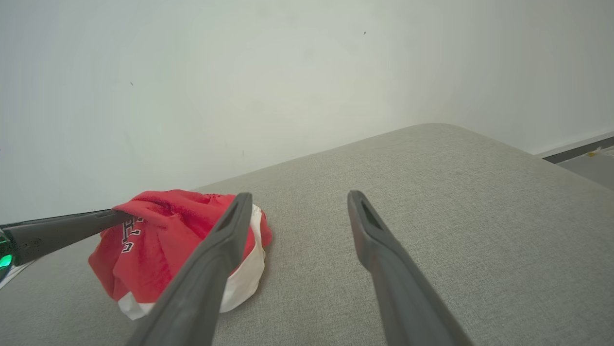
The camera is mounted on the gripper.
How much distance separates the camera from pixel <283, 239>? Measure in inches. 11.2 in.
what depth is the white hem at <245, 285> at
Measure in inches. 8.4 in.
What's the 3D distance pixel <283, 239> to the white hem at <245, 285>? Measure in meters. 0.081 m.
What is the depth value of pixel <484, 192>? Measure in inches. 10.9 in.
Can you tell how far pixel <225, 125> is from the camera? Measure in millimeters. 647 mm.
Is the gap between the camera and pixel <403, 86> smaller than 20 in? No.
